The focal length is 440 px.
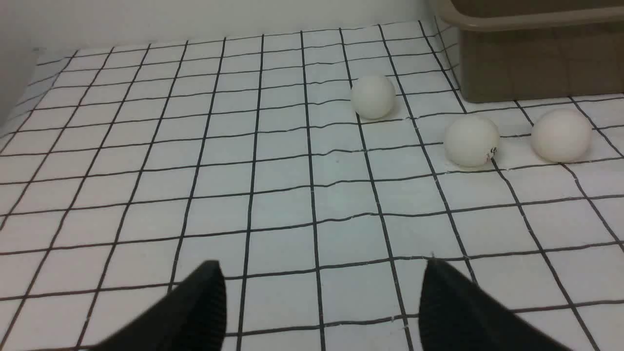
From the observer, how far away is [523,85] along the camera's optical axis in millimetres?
389

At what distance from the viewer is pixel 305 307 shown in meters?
0.27

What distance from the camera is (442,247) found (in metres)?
0.29

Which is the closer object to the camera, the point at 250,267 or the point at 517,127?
the point at 250,267

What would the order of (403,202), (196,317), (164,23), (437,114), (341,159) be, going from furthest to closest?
(164,23), (437,114), (341,159), (403,202), (196,317)

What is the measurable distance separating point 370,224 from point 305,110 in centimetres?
16.0

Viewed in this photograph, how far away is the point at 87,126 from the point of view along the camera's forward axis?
0.44m

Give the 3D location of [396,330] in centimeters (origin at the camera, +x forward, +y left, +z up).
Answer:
(25.1, -4.7, -8.5)

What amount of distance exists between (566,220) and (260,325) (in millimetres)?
215

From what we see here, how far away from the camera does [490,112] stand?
0.40m

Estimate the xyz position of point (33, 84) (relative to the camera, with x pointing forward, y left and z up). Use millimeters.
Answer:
(515, 327, 113)

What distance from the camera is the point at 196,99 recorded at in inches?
18.01

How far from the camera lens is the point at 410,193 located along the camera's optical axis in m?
0.33

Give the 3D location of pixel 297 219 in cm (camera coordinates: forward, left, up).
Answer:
(32.1, 1.3, -2.8)

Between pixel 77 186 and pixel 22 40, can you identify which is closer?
pixel 77 186

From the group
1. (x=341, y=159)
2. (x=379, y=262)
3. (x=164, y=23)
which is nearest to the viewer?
(x=379, y=262)

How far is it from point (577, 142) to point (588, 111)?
3.38 inches

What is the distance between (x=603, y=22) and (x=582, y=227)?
154mm

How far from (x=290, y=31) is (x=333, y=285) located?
0.38 metres

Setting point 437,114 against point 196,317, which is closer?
point 196,317

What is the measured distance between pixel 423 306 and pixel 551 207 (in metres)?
0.24

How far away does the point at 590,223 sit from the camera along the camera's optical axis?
296 mm

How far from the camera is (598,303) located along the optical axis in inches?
9.99
